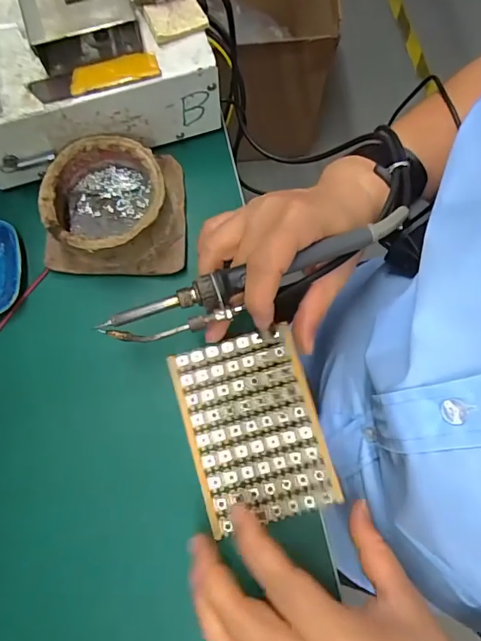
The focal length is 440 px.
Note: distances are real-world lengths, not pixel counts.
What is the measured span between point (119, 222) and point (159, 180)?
0.051m

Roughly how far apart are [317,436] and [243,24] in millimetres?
1264

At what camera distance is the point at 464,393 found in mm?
199

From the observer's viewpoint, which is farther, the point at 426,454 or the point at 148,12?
the point at 148,12

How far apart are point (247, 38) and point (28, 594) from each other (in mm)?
1376

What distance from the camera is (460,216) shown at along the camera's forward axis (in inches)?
8.39

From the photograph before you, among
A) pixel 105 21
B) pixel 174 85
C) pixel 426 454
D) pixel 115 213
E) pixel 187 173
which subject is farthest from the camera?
pixel 187 173

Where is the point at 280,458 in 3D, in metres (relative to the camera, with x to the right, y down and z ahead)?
(0.026, 0.091, 0.294)

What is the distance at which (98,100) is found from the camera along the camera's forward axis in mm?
289

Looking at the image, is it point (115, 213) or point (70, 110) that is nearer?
point (70, 110)

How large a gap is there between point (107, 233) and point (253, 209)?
0.115m

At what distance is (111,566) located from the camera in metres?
0.439

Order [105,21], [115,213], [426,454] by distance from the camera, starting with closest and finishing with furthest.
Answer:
[426,454] → [105,21] → [115,213]

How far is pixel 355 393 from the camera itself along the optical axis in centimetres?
33.2

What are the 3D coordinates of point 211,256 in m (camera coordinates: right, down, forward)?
(-0.019, -0.042, 0.291)

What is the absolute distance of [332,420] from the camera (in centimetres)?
34.1

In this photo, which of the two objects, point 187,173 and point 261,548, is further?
point 187,173

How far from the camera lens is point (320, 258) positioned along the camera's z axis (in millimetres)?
278

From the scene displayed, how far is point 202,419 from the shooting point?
0.302 metres

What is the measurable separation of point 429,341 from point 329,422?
14.5 cm

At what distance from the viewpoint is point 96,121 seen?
0.305 meters

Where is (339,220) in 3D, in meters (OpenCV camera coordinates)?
(0.064, -0.064, 0.285)

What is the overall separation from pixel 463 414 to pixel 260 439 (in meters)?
0.136
